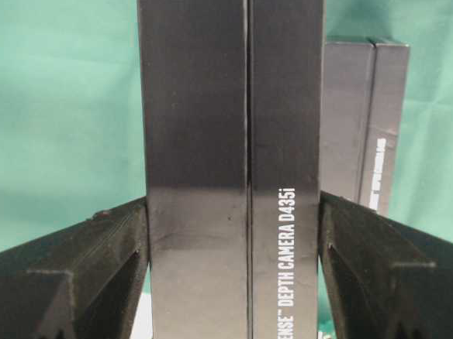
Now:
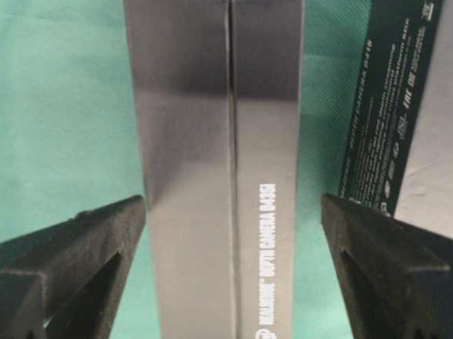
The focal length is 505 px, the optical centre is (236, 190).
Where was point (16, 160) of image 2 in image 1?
[130, 148]
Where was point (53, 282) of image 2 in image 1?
on the gripper
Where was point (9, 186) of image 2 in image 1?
[125, 164]
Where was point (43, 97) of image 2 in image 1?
hidden
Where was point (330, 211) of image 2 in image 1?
on the gripper
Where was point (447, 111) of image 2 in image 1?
[331, 104]
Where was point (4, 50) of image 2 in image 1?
[128, 86]
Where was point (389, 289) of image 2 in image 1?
on the gripper
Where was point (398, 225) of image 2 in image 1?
on the gripper
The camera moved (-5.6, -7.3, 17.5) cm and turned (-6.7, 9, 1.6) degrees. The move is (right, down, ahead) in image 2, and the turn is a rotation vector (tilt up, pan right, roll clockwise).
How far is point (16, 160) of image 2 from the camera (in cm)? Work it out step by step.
In image 1: (130, 148)
Lens distortion: small
Without the rotation = (130, 148) rotated by (6.7, -9, -1.6) degrees = (39, 88)
Disparity in y = 88 − 160 = -72 px
Pixels from centre = 88 − 190 = -102 px
Depth = (focal length × move down − pixels from centre × move ahead) / disparity = (505 × (-7.3) − (-102) × 17.5) / (-72) = (-3686.5 − (-1785)) / (-72) = -1901.5 / (-72) = 26.4 cm
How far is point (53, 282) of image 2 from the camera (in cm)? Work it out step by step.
In image 1: it moves with the camera, so can't triangulate
Depth ≈ 9.6 cm
